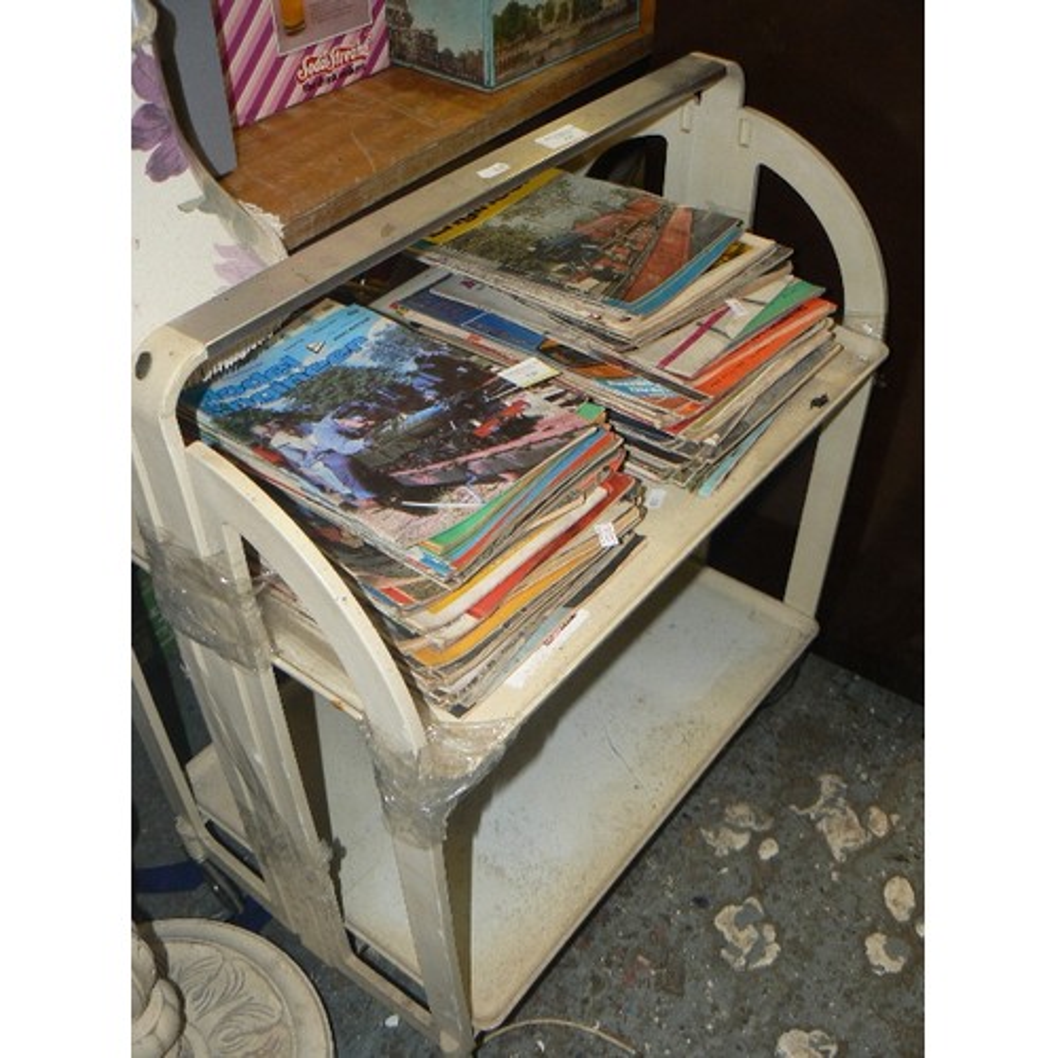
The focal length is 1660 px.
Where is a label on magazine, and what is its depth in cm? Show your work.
Position in the image: (527, 373)
Edge pixels: (500, 375), (557, 369)
Span in pixels = √((557 - 500)² + (375 - 369)²) = 57 px
Real span ≈ 4.5 cm
Depth = focal length × real span / span in pixels = 1660 × 4.5 / 57 = 131.1 cm
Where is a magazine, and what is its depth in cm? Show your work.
Position in the image: (394, 432)
Edge pixels: (191, 390), (572, 475)
Span in pixels = √((572 - 191)² + (475 - 390)²) = 390 px
Real span ≈ 28.9 cm
Depth = focal length × real span / span in pixels = 1660 × 28.9 / 390 = 123.0 cm
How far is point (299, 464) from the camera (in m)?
1.195
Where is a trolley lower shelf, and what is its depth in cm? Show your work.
Position in the image: (559, 771)
Edge pixels: (352, 932), (800, 614)
Span in pixels = √((800 - 352)² + (932 - 614)²) = 549 px
Real span ≈ 54.1 cm
Depth = focal length × real span / span in pixels = 1660 × 54.1 / 549 = 163.6 cm
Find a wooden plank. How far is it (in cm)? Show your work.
Position in the image: (392, 136)
Edge pixels: (227, 191), (650, 43)
Span in pixels = √((650 - 227)² + (191 - 43)²) = 448 px
Real span ≈ 38.6 cm
Depth = focal length × real span / span in pixels = 1660 × 38.6 / 448 = 143.0 cm
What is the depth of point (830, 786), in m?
1.776
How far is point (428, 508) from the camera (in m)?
1.177
